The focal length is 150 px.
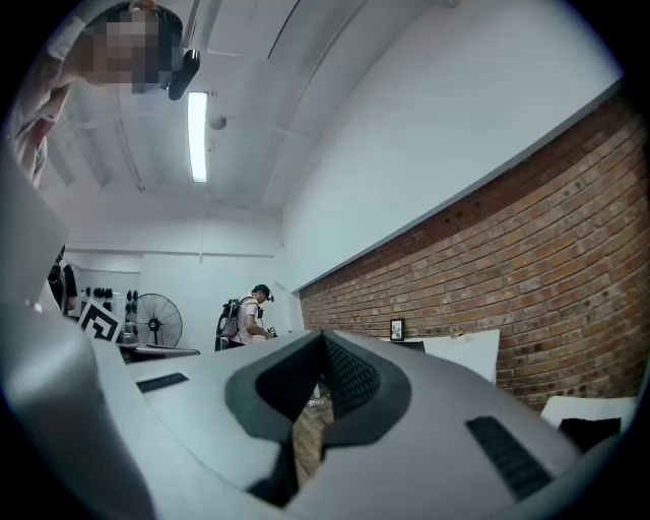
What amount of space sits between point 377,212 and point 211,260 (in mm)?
2541

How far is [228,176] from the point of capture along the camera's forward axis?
2.04 m

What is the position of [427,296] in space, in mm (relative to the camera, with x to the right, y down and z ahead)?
(609, 235, 812)

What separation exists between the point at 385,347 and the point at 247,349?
0.08 metres

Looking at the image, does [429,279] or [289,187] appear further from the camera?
[289,187]

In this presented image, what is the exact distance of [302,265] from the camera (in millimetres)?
2072

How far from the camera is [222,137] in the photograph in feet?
4.75

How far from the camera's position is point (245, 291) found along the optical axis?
2.27 m

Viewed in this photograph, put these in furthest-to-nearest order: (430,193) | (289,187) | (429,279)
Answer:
(289,187) > (429,279) > (430,193)

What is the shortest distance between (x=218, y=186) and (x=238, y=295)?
1.86 meters

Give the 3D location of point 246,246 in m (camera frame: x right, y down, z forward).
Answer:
(-1.412, -0.191, 2.539)

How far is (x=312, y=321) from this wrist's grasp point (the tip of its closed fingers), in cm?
218.6

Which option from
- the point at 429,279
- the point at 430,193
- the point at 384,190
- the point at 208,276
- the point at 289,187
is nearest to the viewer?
the point at 430,193

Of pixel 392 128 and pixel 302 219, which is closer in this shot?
pixel 392 128

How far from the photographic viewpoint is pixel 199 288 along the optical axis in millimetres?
1945

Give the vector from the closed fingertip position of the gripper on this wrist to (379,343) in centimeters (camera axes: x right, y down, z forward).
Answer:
(4.0, 0.1, -2.1)

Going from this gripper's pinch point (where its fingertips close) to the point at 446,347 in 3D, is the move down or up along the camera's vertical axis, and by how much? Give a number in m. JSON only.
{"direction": "down", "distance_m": 0.375}

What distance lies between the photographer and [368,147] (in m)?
1.04

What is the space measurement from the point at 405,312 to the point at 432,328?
0.20m

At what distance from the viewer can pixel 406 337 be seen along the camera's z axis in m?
0.90

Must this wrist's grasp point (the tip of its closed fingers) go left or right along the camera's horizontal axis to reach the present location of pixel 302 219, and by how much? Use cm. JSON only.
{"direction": "left", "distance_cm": 33.0}

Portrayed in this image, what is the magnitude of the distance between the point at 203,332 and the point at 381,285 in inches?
97.03

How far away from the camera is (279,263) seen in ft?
8.90

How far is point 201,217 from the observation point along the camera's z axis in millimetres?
2287

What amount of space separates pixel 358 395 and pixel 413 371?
1.32 inches

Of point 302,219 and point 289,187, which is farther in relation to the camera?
point 289,187

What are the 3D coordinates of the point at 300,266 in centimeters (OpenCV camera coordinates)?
(-36.2, 13.4, 212.9)
